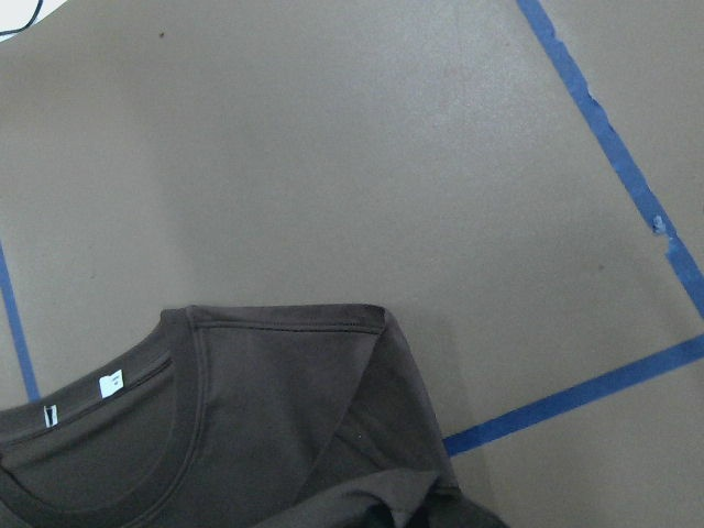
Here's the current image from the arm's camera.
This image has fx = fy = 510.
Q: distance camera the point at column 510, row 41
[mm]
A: 285mm.
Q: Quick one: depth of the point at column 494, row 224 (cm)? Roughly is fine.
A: 27cm.
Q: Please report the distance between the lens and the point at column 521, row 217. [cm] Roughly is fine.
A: 27cm.
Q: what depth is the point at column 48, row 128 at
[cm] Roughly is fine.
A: 38cm.
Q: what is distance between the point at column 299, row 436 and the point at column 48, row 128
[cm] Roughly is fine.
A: 30cm.
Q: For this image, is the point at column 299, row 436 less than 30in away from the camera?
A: Yes.
